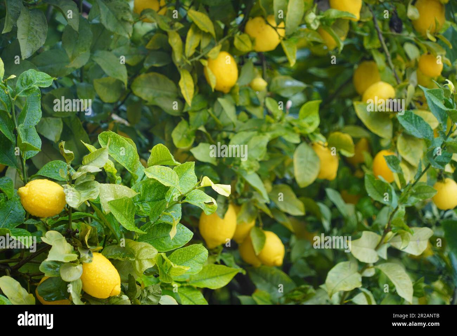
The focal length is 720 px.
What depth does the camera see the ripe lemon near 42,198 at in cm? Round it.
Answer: 107
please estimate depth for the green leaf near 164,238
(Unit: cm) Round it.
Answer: 114
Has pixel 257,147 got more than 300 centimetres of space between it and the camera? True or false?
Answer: False.
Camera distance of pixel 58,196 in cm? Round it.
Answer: 108
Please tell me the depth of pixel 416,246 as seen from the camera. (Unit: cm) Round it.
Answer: 151
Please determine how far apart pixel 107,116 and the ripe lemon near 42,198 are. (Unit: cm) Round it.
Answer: 59
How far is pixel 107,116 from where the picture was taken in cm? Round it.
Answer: 164
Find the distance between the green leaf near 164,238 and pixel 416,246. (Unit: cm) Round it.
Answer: 62
